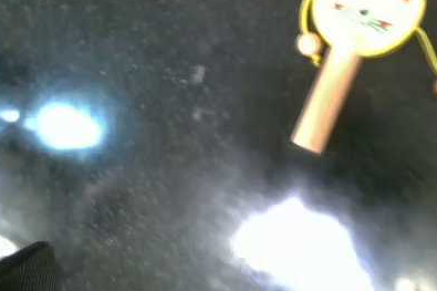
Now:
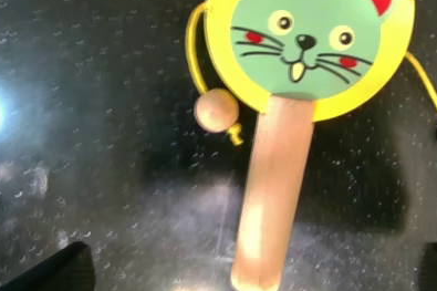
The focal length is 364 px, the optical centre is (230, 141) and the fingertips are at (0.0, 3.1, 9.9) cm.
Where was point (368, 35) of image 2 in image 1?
[398, 12]
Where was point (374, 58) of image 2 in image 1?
[398, 24]
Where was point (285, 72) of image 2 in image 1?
[352, 26]
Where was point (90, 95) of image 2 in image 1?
[243, 30]
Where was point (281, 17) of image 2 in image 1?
out of view
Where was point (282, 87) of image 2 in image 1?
[347, 33]
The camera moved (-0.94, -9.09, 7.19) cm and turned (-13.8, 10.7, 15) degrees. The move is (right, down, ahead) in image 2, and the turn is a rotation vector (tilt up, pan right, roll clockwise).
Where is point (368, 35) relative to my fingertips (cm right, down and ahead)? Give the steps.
Same point in image 1: (398, 12)
Lens distortion: small
With the camera's turn undone = (398, 12) rotated by (13.8, -10.7, -15) degrees = (286, -121)
Parallax in y = -121 - 35 = -156 px
Pixels from centre = -121 - 141 = -262 px
Depth = (focal length * move down - pixels from centre * move ahead) / parallax = (364 * (-9.09) - (-262) * 7.19) / (-156) = (-3308.76 - (-1883.78)) / (-156) = -1424.98 / (-156) = 9.1 cm
Right of the camera = (x - centre x) * depth / focal length = (368 - 230) * 9.1 / 364 = 3.4 cm
Down from the camera = (y - centre y) * depth / focal length = (35 - 141) * 9.1 / 364 = -2.6 cm
From the fingertips = (right, down, depth) - fingertips = (3.4, -2.6, 9.1) - (0.0, 3.1, 9.9) = (3.4, -5.7, -0.8) cm
Is that point where the fingertips would close? no
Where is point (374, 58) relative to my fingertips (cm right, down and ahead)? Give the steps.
Same point in image 1: (398, 24)
Lens distortion: small
With the camera's turn undone = (398, 24) rotated by (13.8, -10.7, -15) degrees = (288, -106)
Parallax in y = -106 - 58 = -164 px
Pixels from centre = -106 - 141 = -247 px
Depth = (focal length * move down - pixels from centre * move ahead) / parallax = (364 * (-9.09) - (-247) * 7.19) / (-164) = (-3308.76 - (-1775.93)) / (-164) = -1532.83 / (-164) = 9.3 cm
Right of the camera = (x - centre x) * depth / focal length = (374 - 230) * 9.3 / 364 = 3.7 cm
Down from the camera = (y - centre y) * depth / focal length = (58 - 141) * 9.3 / 364 = -2.1 cm
From the fingertips = (right, down, depth) - fingertips = (3.7, -2.1, 9.3) - (0.0, 3.1, 9.9) = (3.7, -5.2, -0.6) cm
Is that point where the fingertips would close? no
